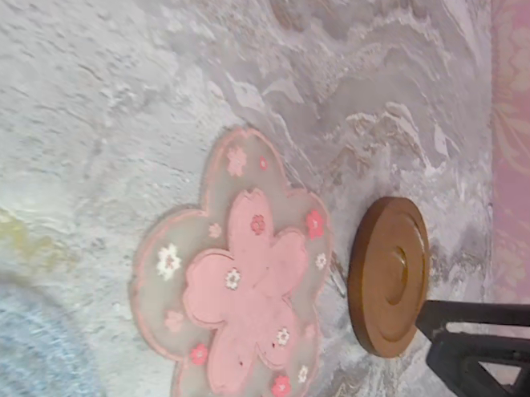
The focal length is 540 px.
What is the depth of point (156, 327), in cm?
24.2
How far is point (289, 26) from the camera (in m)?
0.304
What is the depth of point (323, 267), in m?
0.339
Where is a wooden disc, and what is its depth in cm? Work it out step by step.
Location: (388, 273)
Opposite edges: (377, 356), (400, 197)
Span in pixels = sqrt((400 - 377)^2 + (356 - 197)^2) = 161 px
True span: about 10.7 cm
Distance from the camera = focal length * true span / span in pixels = 540 * 10.7 / 161 = 35.9 cm
